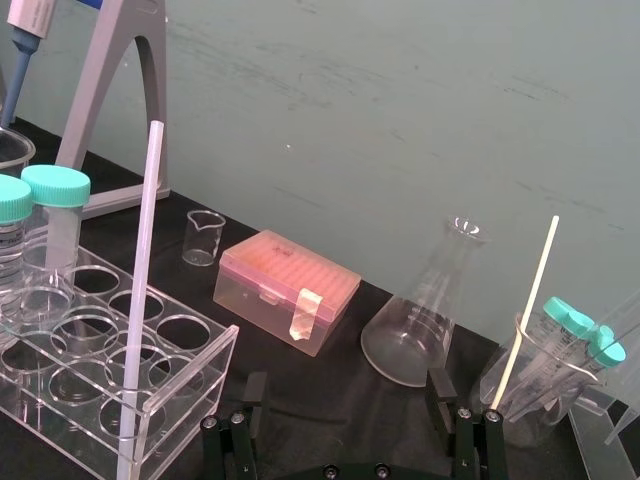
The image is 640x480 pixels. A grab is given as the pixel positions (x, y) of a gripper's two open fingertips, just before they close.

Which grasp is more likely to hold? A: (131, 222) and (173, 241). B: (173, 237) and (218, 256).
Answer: B

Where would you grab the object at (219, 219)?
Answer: [[173, 237], [229, 248]]

